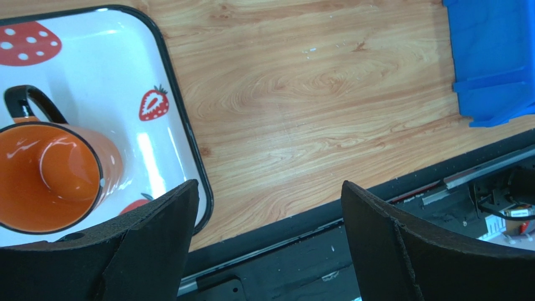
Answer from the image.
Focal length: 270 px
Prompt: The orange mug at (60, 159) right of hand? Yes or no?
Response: no

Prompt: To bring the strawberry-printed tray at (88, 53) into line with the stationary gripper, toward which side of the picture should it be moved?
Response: right

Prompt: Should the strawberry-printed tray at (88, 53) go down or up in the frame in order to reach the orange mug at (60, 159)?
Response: down

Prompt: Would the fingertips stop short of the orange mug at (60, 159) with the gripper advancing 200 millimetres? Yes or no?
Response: no

